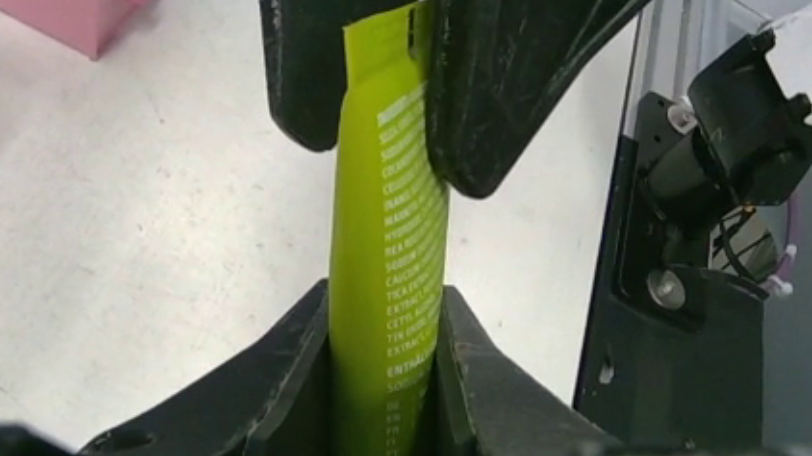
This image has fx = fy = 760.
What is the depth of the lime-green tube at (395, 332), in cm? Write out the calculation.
Actual size ≈ 1.5 cm
Opposite edges: (330, 332), (436, 333)
Apparent size = sqrt((436 - 330)^2 + (333 - 332)^2) = 106 px
Depth = focal length * actual size / apparent size = 760 * 1.5 / 106 = 10.8 cm
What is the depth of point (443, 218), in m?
0.107
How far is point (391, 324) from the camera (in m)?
0.102
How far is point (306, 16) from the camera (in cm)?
11.9
